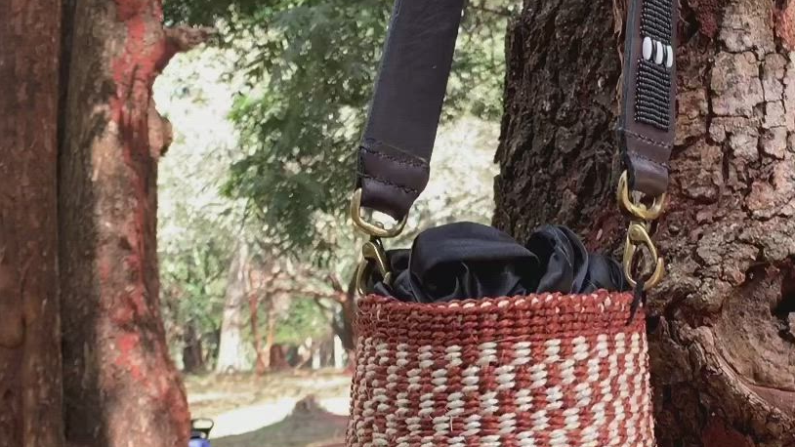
What's the camera depth reading for the brass swivel clasp at [641, 237]?
Options: 60.8 centimeters | 277.7 centimeters | 129.9 centimeters
Answer:
60.8 centimeters
Looking at this picture, how long is the brass swivel clasp at [641, 237]?
Options: 5.3 centimeters | 3.3 centimeters
Answer:
5.3 centimeters
